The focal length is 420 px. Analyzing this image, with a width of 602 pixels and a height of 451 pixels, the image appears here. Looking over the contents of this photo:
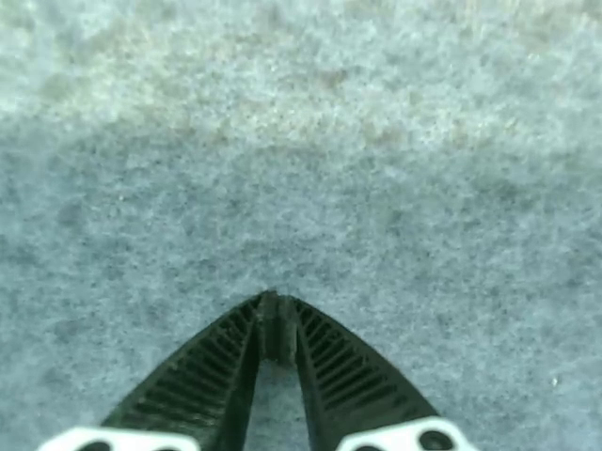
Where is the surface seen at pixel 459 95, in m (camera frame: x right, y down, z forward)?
(0.038, -0.034, 0.110)

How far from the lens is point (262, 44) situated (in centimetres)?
11.0

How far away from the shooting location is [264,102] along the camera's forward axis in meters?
0.112

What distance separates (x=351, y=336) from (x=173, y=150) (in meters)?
0.070

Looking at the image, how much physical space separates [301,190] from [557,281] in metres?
0.074

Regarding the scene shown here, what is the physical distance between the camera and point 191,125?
115 millimetres

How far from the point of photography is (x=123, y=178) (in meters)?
0.120

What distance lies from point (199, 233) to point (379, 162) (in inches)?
2.13

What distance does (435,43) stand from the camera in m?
0.108

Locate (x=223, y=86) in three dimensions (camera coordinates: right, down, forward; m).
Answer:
(-0.023, -0.037, 0.112)

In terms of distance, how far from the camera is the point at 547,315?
0.118m

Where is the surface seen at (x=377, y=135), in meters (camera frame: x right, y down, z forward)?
(0.017, -0.024, 0.112)

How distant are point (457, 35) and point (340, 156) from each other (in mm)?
42

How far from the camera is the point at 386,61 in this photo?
0.109m

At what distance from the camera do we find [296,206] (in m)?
0.116

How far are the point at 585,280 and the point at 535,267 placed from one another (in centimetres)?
1.4

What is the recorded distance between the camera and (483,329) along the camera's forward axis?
11.8 centimetres

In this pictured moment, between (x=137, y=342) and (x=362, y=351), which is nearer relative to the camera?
(x=362, y=351)

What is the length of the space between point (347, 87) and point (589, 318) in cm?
9.2
